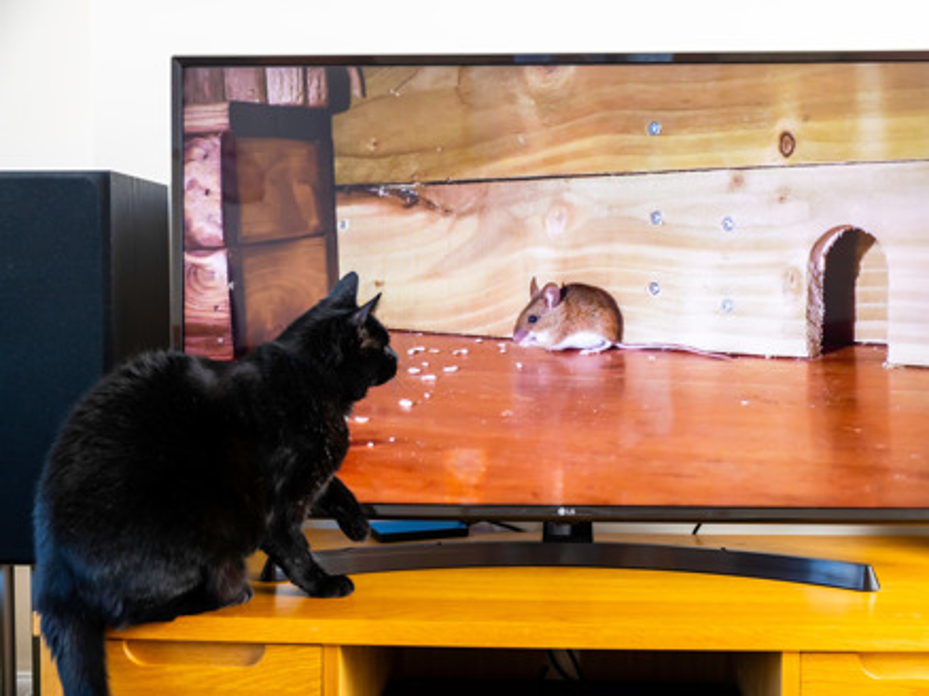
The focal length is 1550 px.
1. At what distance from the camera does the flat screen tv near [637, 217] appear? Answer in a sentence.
Along the camera's viewing axis, the flat screen tv near [637, 217] is 203.7 centimeters out.
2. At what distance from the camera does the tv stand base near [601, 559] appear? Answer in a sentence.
Along the camera's viewing axis, the tv stand base near [601, 559] is 206.0 centimeters out.
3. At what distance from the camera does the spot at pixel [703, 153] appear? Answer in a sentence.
Along the camera's viewing axis, the spot at pixel [703, 153] is 202.6 centimeters out.
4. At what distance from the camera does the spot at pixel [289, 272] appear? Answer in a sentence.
Along the camera's viewing axis, the spot at pixel [289, 272] is 205.4 centimeters out.
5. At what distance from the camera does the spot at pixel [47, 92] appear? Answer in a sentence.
Along the camera's viewing axis, the spot at pixel [47, 92] is 227.3 centimeters out.
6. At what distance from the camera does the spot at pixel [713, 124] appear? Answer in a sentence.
Along the camera's viewing axis, the spot at pixel [713, 124] is 202.2 centimeters out.
